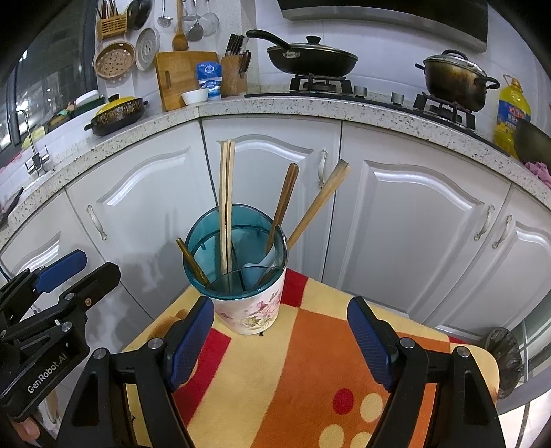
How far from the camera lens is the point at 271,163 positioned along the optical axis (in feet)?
1.843

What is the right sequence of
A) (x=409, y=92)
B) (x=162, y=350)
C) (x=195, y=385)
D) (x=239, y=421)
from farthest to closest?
1. (x=409, y=92)
2. (x=195, y=385)
3. (x=239, y=421)
4. (x=162, y=350)

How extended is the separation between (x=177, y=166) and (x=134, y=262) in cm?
32.2

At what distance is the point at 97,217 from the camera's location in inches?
15.30

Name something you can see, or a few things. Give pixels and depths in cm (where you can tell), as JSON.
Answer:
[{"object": "oil bottle", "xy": [513, 107]}, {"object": "short brown stick", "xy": [189, 256], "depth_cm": 21.2}, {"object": "pot", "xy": [454, 79]}, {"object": "floral utensil holder", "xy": [249, 308], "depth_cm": 21.7}]

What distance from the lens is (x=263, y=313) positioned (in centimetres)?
24.1

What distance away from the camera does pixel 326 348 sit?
0.855 feet

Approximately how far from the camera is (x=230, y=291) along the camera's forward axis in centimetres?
26.6

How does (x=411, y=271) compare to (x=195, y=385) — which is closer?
(x=195, y=385)

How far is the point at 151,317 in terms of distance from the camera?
0.642m

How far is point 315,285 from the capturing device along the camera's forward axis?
34.2 cm

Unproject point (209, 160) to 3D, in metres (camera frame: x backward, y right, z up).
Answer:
(-0.674, -0.239, 0.293)

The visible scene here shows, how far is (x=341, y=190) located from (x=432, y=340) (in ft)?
1.321

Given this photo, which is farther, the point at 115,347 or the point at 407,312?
the point at 407,312

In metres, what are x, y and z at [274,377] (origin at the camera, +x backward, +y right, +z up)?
(-0.235, -0.003, -0.169)

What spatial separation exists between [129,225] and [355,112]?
0.627 m

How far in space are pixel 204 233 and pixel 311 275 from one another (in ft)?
1.916

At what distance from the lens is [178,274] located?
0.727 metres
